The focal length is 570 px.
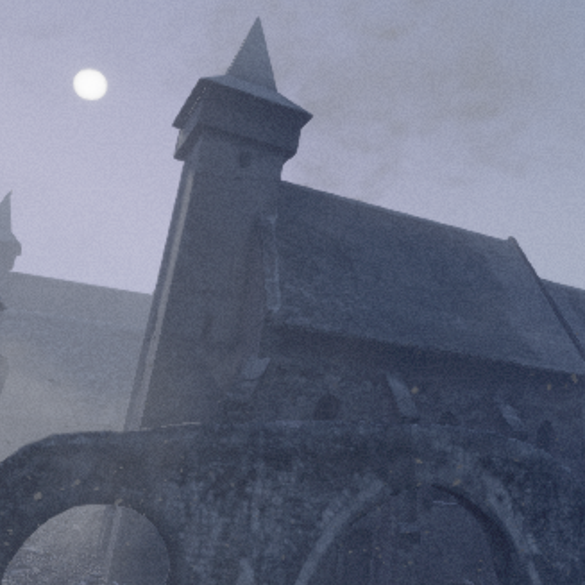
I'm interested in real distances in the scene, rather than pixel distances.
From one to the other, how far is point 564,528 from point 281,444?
761cm

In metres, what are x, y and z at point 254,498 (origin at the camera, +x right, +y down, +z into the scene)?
(-0.64, 4.01, 12.70)

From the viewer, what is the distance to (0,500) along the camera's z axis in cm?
1147

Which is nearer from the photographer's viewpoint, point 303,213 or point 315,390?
point 315,390

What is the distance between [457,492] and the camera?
46.0ft

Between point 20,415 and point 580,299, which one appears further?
point 20,415

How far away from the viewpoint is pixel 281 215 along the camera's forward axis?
21.1 metres

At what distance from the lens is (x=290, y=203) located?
21906mm

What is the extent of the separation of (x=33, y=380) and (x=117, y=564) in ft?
75.0

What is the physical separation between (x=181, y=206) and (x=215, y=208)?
1643 mm

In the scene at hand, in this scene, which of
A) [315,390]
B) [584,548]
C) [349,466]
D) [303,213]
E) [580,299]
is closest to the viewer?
[349,466]

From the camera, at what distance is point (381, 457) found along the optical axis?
13.6 meters

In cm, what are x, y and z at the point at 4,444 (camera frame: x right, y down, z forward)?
(-1531, 777, 3521)

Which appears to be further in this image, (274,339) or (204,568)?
(274,339)

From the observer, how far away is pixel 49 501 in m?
11.7

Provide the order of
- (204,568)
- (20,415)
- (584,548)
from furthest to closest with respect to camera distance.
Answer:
(20,415) > (584,548) > (204,568)

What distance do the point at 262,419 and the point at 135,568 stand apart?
5.19 metres

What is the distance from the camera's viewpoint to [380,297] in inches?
785

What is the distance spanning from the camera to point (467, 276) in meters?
23.1

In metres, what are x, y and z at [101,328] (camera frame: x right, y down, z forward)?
(-13.16, 2.08, 43.35)

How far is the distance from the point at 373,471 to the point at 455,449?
7.14 ft

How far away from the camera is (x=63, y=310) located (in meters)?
53.1

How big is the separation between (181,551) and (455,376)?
10776 millimetres
